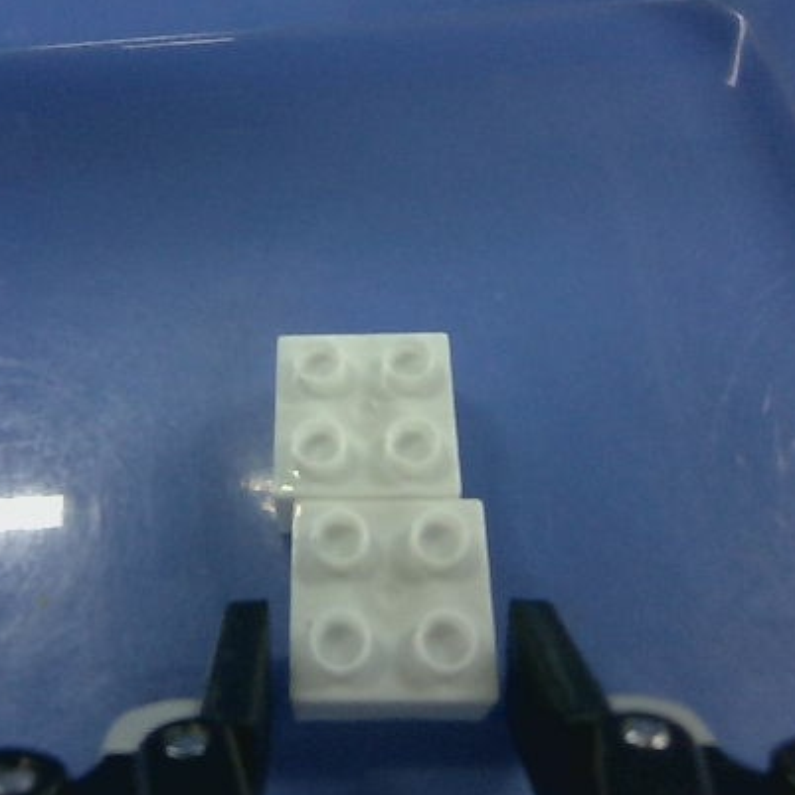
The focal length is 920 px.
which way does the block at x=392, y=635 need to move to get to the rectangular blue plastic tray at x=600, y=121? left or right? Answer in JSON.
Answer: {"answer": "right"}
To be placed on the rectangular blue plastic tray at x=600, y=121, does the block at x=392, y=635 have to go down or up in the frame? Answer in JSON.
Answer: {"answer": "up"}
Is the rectangular blue plastic tray at x=600, y=121 at a smaller or larger distance from the camera than the block at x=392, y=635? Say closer or farther. Answer in JSON.
Answer: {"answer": "farther"}
Can you confirm whether the block at x=392, y=635 is wider than 8 cm? Answer in JSON.
Answer: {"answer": false}
